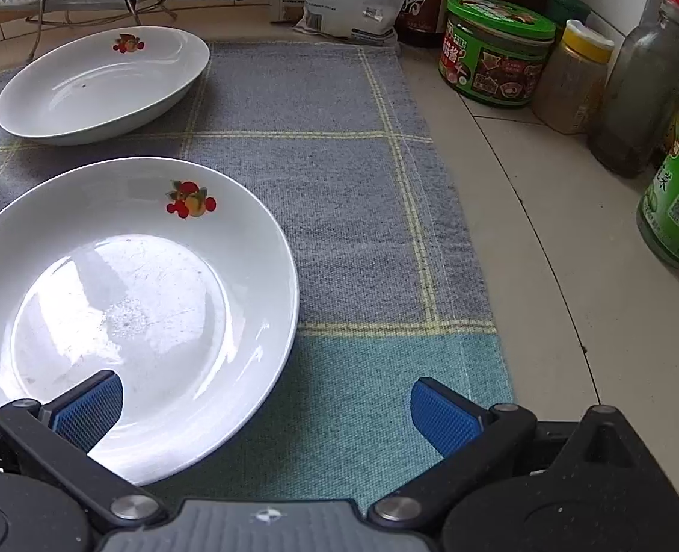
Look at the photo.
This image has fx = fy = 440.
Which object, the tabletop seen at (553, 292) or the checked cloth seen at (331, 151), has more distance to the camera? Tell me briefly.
Farther: the checked cloth

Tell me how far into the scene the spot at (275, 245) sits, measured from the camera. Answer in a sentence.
The spot at (275, 245) sits about 200 millimetres away.

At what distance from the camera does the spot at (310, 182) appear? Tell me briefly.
About 273 millimetres from the camera.

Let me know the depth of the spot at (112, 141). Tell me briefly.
Approximately 282 millimetres.

